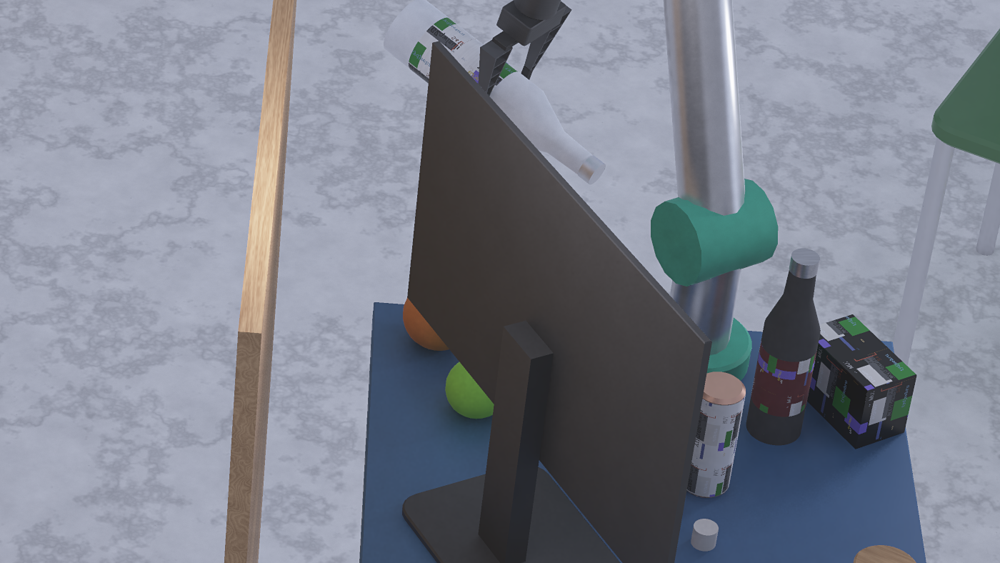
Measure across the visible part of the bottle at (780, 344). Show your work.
Actual size ~ 5.9 cm
Opposite edges: (760, 341), (816, 351)
Apparent size = sqrt((816 - 760)**2 + (351 - 341)**2) = 57 px
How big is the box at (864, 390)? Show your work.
Actual size ~ 13.4 cm
Opposite edges: (818, 344), (904, 430)
Apparent size = sqrt((904 - 818)**2 + (430 - 344)**2) = 122 px
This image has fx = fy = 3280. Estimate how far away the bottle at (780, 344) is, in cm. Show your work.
Depth = focal length * actual size / apparent size = 3280 * 5.9 / 57 = 339.5 cm
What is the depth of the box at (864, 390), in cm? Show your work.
Depth = focal length * actual size / apparent size = 3280 * 13.4 / 122 = 360.3 cm
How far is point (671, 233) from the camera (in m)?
3.501
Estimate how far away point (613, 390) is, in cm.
307.3
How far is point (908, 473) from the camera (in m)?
3.510
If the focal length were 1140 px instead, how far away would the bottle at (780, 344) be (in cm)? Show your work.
Depth = focal length * actual size / apparent size = 1140 * 5.9 / 57 = 118.0 cm
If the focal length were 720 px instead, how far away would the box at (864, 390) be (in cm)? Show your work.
Depth = focal length * actual size / apparent size = 720 * 13.4 / 122 = 79.1 cm
